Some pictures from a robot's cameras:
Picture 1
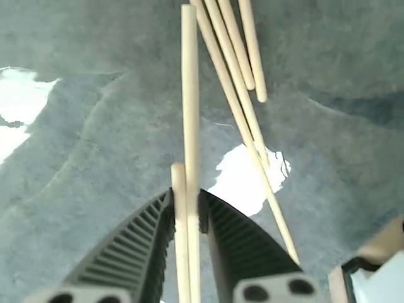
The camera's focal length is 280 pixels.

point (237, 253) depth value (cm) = 9.0
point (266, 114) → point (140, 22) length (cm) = 9.2
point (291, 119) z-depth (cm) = 17.8
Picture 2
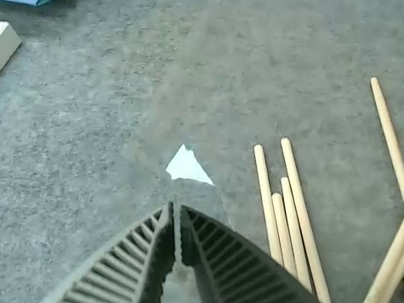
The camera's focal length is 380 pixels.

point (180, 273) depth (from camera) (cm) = 20.6
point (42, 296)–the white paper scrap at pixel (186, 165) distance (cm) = 11.4
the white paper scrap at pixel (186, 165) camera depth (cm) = 25.2
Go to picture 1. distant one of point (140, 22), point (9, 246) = point (9, 246)
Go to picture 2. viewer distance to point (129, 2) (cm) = 37.1
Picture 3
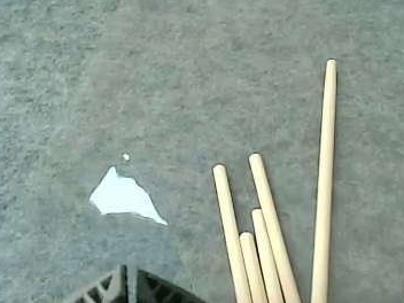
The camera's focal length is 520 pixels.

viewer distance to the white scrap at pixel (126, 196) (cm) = 23.8
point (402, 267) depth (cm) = 20.3
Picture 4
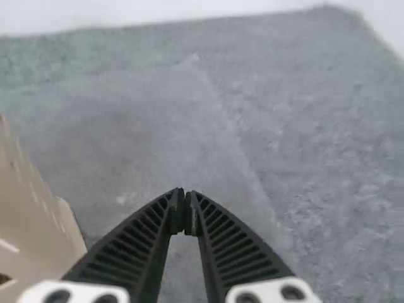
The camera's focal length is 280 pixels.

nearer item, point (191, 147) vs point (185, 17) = point (191, 147)
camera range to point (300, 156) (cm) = 28.3
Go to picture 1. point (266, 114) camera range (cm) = 17.8
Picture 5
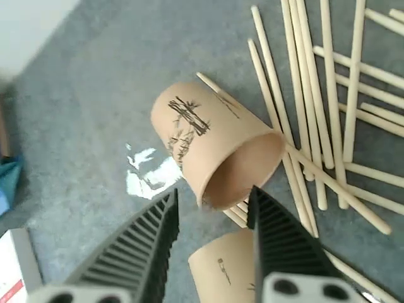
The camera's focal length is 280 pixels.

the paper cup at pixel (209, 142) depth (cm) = 17.6
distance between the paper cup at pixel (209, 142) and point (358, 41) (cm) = 13.2
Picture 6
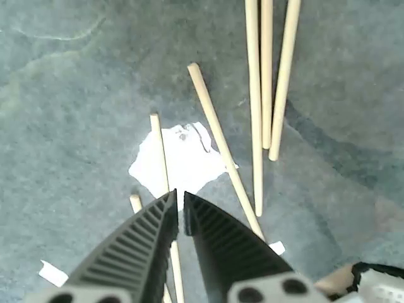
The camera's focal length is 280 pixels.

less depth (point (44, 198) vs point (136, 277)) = point (136, 277)
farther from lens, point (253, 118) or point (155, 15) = point (253, 118)
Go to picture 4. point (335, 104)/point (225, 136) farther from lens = point (335, 104)
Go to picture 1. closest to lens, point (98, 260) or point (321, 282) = point (98, 260)
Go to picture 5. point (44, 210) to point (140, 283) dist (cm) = 34.8
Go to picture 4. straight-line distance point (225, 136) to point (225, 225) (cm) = 18.5
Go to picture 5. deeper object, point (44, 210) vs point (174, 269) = point (44, 210)
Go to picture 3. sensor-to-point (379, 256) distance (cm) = 20.6
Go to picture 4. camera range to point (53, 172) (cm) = 24.0
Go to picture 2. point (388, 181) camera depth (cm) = 22.0
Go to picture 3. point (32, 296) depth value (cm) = 21.4
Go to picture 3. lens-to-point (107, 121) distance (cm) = 26.7
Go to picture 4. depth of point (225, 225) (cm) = 10.5
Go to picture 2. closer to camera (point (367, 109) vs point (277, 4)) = point (367, 109)
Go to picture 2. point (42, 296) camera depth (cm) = 22.1
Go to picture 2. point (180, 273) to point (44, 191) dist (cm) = 11.7
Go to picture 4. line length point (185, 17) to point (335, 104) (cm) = 23.1
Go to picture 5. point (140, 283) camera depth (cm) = 7.7
